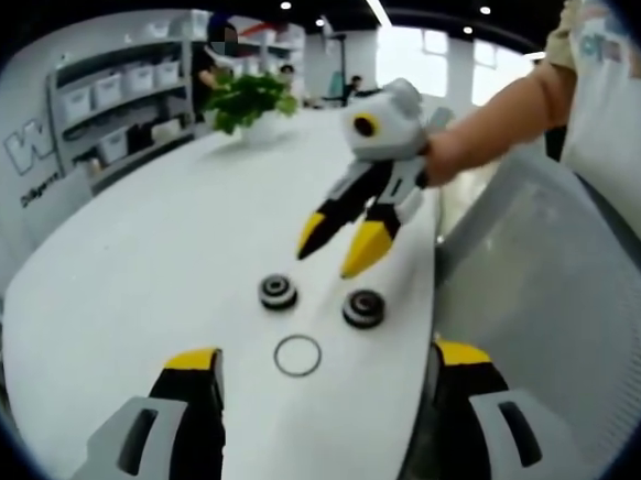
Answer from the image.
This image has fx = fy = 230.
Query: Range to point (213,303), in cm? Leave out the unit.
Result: 25.1
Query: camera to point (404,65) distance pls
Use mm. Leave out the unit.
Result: 3639
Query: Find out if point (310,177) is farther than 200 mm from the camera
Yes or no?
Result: Yes
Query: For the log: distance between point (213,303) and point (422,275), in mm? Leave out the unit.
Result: 257
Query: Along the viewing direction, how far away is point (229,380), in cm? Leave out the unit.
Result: 17.8
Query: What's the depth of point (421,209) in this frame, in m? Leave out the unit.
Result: 0.393
